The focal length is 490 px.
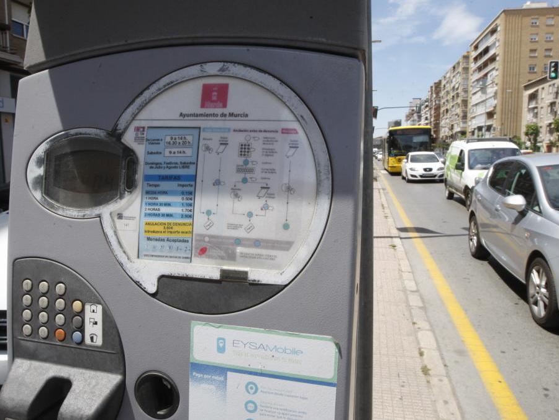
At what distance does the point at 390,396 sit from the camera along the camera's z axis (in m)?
3.29

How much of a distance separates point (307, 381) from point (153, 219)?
1.97ft

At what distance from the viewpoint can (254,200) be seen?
4.23ft

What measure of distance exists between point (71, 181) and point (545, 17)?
9571 cm

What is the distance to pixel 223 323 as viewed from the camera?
1.27 metres

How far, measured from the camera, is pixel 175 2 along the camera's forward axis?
1332 millimetres

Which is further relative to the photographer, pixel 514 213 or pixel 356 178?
pixel 514 213

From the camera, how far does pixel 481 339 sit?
4.50 metres

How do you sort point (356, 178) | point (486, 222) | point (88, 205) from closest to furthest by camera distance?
point (356, 178), point (88, 205), point (486, 222)

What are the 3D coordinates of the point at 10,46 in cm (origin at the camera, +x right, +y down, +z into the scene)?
(-928, -561, 1671)

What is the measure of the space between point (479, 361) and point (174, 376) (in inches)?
135

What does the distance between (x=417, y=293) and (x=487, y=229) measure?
65.7 inches

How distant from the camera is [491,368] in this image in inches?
154

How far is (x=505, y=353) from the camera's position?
13.7 feet

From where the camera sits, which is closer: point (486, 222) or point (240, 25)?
point (240, 25)

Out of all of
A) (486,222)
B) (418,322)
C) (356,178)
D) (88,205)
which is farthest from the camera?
(486,222)

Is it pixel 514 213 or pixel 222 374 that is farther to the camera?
pixel 514 213

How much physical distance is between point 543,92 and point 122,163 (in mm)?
81940

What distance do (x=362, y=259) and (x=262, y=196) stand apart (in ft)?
2.43

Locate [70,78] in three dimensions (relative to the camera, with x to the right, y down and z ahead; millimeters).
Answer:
(-618, -388, 1437)

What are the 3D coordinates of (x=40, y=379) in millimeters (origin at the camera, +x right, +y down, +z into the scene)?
(-709, 501, 1440)

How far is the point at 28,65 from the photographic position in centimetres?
150

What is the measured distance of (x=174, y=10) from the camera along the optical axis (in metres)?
1.33
